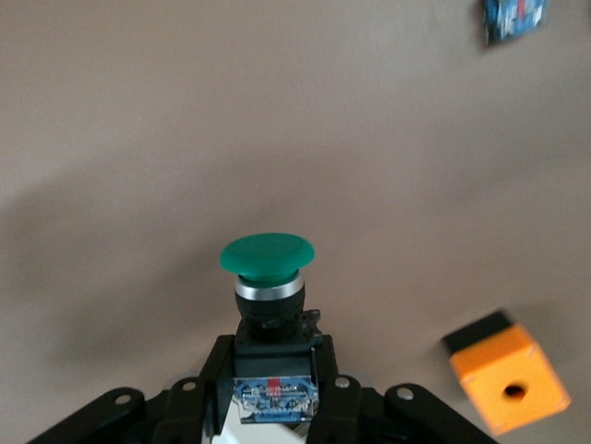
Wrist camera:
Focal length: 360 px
**closest to cam between the button at (266, 277) and the spot at (24, 250)?**
The closer one is the button at (266, 277).

**The button at (266, 277) and the spot at (194, 413): distance?**
I get 5.5 centimeters.

**is the spot at (194, 413) behind the spot at (347, 343) depth-wise**
No.

**What's the depth to the spot at (556, 21)?**
It's roughly 28.9 centimeters from the lens.

**What is the true 3D distance from the spot at (566, 29) to the spot at (556, 21)?**
Around 1.1 centimeters.

**what is distance of the spot at (371, 48) to the camera**
About 30.4 centimeters.

**Which one is closer up, the spot at (491, 411) or the spot at (566, 29)?**
The spot at (566, 29), by the look of it.

**Distance from the spot at (491, 411) to the spot at (347, 343)?**
Roughly 14.9 centimeters in a straight line.

